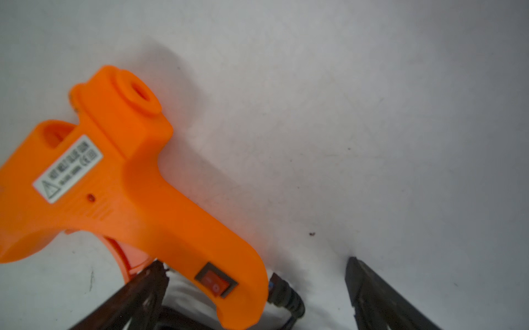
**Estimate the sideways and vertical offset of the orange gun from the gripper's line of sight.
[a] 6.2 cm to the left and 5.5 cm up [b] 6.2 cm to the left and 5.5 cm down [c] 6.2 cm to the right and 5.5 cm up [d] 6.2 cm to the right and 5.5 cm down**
a

